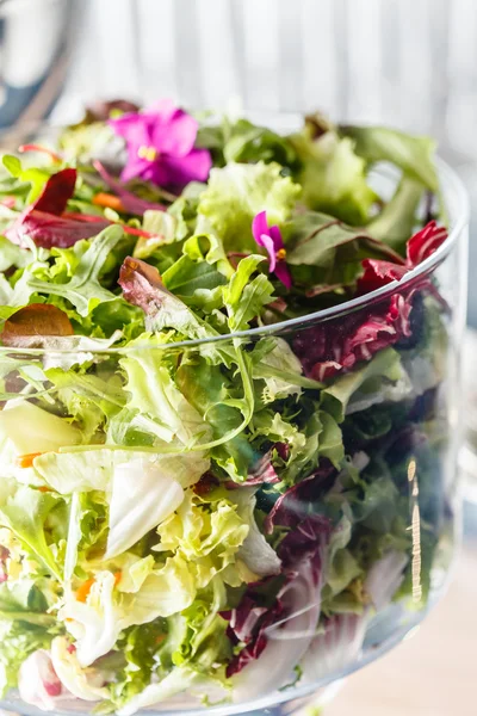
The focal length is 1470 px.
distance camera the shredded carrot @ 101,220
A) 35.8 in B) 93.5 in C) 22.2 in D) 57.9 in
C)
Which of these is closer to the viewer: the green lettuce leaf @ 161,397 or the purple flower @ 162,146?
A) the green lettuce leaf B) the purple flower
A)
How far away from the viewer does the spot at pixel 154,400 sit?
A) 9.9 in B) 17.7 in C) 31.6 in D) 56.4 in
B)
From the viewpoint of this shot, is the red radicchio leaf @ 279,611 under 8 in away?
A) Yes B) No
B)
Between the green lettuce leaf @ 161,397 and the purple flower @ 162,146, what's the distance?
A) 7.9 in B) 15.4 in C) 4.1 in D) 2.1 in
A)
